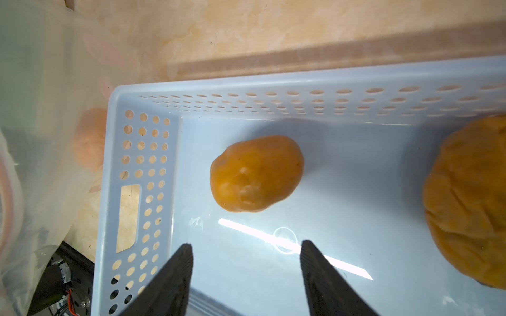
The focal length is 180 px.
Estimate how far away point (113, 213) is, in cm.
18.1
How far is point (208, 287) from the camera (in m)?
0.22
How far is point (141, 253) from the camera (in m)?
0.21
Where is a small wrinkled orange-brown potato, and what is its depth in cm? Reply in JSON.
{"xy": [257, 170], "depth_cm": 13.3}
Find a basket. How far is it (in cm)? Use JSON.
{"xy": [369, 121], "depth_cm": 14.9}
